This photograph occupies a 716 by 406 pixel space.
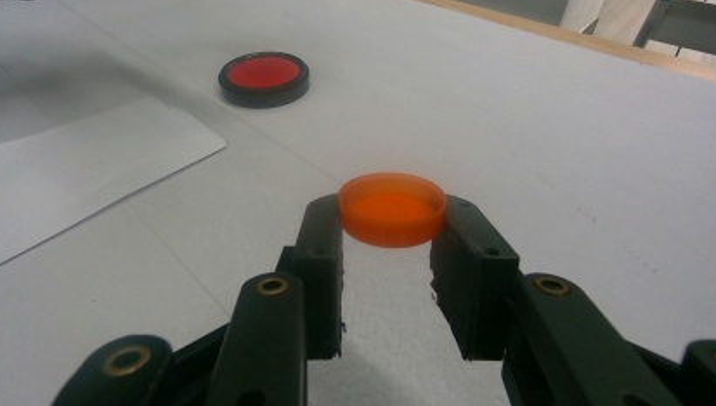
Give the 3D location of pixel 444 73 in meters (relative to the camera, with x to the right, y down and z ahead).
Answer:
(0.072, -0.108, 0.315)

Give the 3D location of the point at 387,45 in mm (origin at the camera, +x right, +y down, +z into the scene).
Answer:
(28, -147, 354)

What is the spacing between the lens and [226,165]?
22.6cm

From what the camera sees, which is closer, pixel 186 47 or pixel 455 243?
pixel 455 243

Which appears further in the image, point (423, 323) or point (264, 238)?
point (264, 238)

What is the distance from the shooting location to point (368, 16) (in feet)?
1.339

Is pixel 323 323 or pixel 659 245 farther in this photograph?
pixel 659 245

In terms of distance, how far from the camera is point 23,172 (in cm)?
21.8

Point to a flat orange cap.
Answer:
(390, 205)

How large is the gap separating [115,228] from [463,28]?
1.174 feet

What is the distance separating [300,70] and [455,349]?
0.228 m

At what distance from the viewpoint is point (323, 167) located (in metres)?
0.225

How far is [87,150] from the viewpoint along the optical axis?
0.235 m

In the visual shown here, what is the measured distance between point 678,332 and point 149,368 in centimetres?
19.1

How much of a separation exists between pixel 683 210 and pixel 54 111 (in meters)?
0.403

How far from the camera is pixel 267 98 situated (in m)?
0.268

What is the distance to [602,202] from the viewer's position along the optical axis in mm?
207

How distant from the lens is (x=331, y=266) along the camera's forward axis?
2.89 inches
